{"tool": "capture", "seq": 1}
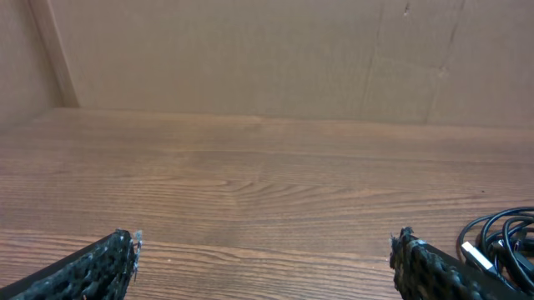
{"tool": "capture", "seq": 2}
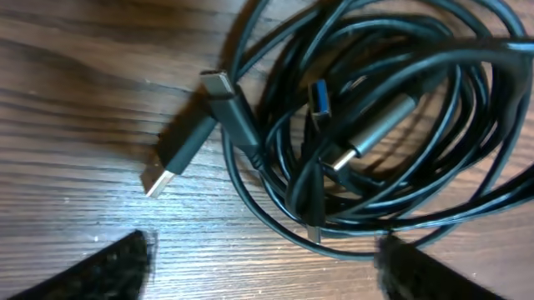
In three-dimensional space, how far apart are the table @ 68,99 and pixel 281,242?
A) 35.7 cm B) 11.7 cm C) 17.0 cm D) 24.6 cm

B)

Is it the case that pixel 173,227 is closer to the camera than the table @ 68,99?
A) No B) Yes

A)

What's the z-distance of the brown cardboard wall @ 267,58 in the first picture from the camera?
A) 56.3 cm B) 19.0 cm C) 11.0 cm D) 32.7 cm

A)

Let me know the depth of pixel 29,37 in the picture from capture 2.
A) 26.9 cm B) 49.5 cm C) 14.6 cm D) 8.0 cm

D)

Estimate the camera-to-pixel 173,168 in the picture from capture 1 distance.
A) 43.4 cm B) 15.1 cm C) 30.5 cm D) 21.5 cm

A)

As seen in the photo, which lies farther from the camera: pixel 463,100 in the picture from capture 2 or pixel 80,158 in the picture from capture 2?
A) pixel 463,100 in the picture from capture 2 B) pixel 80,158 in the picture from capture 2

A)

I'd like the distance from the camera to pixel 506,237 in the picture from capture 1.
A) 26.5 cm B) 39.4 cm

A)

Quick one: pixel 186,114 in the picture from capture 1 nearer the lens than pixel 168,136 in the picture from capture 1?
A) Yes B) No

B)

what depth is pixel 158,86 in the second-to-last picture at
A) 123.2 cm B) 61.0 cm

B)

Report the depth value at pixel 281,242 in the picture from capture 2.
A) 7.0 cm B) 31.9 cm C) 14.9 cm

C)

